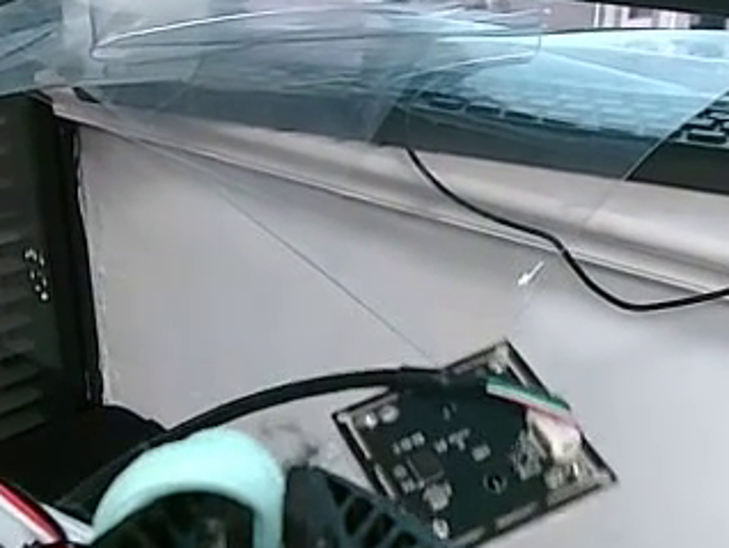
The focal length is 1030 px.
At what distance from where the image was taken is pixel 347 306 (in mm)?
601

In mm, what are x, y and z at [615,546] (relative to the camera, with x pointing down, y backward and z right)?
(143, -536, 131)

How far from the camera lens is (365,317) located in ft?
1.949

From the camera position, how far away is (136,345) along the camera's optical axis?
766mm

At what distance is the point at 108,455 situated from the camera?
754mm

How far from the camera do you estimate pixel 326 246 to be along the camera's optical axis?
581mm

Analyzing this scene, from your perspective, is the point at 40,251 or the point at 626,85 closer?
the point at 626,85

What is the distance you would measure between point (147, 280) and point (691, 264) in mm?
415

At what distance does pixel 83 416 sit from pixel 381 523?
729 mm

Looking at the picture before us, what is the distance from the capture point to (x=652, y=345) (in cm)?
47.1

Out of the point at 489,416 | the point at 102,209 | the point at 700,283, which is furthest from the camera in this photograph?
the point at 102,209

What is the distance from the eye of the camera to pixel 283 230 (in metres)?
0.604

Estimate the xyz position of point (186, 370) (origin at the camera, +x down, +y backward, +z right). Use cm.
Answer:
(6.9, -73.6, -12.7)

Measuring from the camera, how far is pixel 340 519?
123mm

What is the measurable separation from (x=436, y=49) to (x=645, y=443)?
22.9cm

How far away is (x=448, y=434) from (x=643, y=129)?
0.267 meters

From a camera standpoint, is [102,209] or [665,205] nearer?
[665,205]

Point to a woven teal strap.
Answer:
(182, 466)
